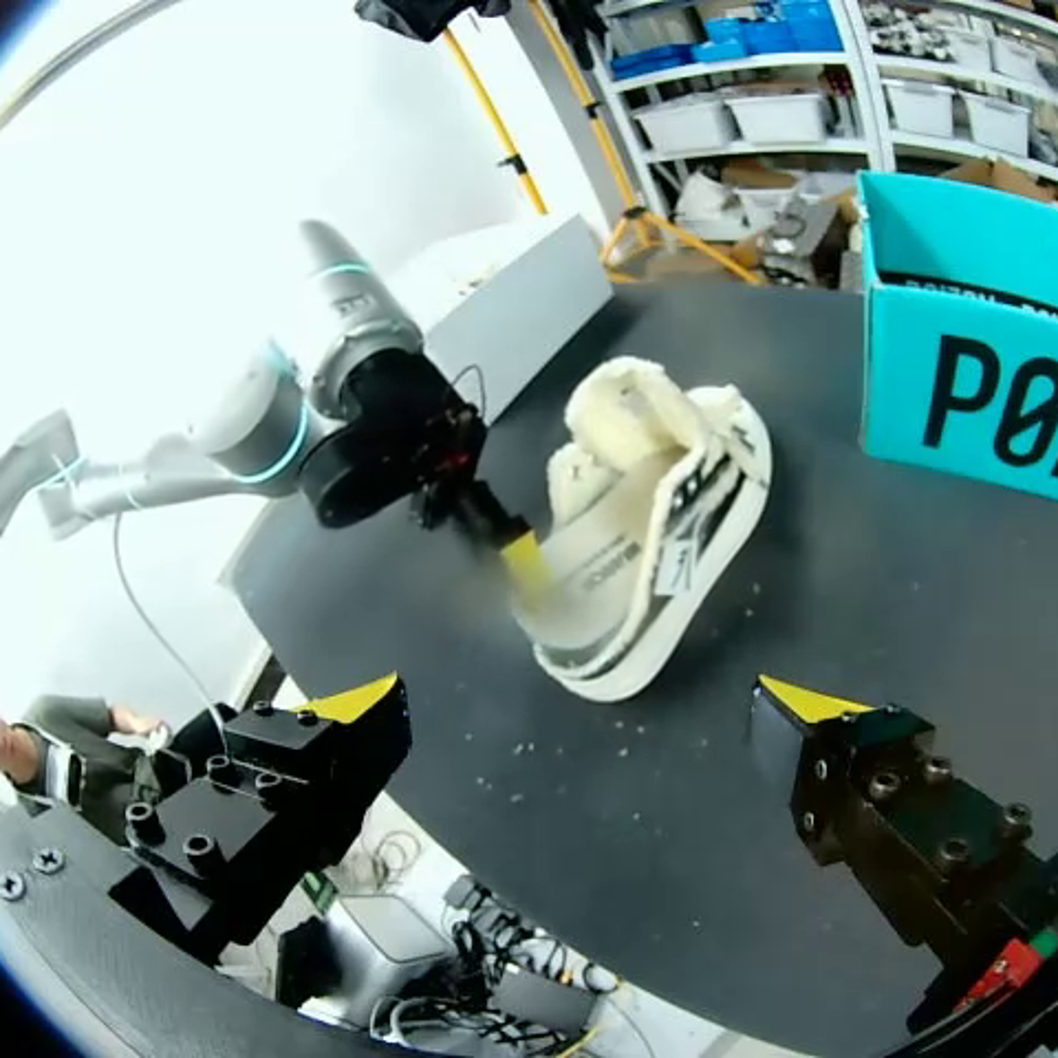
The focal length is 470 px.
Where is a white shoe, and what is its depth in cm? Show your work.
Location: (640, 452)
Opposite edges: (594, 699), (683, 392)
Size in pixels = √((683 − 594)² + (699 − 392)²) = 320 px
Physical size ≈ 19.5 cm
Distance from the camera = focal length × physical size / size in pixels = 470 × 19.5 / 320 = 28.6 cm
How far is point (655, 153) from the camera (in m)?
1.75
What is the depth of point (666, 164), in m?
2.00
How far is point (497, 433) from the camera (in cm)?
52.0
